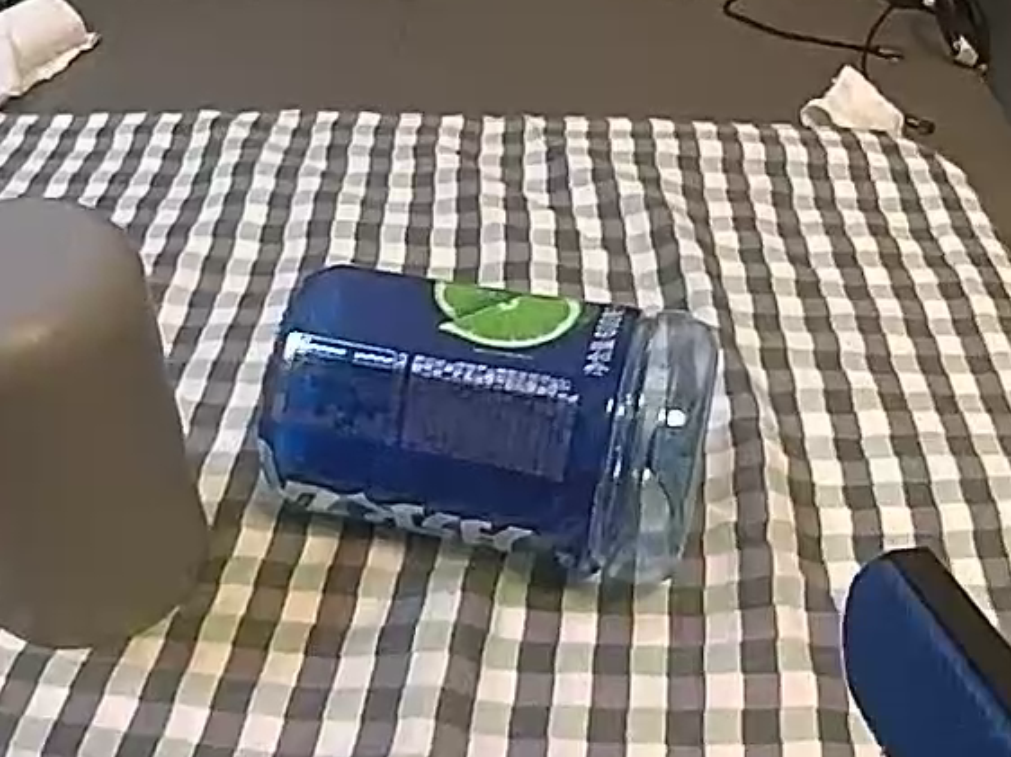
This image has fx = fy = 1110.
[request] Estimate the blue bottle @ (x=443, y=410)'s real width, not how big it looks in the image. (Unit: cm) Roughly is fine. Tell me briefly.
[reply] Measured across, the blue bottle @ (x=443, y=410) comes to 6 centimeters.
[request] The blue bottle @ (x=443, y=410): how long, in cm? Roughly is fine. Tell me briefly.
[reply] A ruler laid along the blue bottle @ (x=443, y=410) would read about 11 centimeters.
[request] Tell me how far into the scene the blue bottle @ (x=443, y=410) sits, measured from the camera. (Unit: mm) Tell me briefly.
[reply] In camera coordinates, the blue bottle @ (x=443, y=410) has a depth of 262 millimeters.
